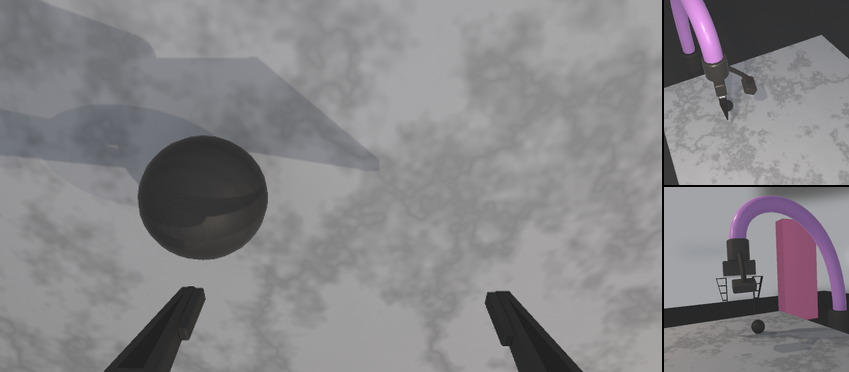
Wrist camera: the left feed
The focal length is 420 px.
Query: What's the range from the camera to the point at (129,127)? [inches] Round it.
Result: 6
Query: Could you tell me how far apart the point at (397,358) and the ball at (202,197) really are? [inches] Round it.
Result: 5
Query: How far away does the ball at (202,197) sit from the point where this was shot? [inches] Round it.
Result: 5
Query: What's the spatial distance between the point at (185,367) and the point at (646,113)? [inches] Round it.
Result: 9
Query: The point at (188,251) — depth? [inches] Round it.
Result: 5
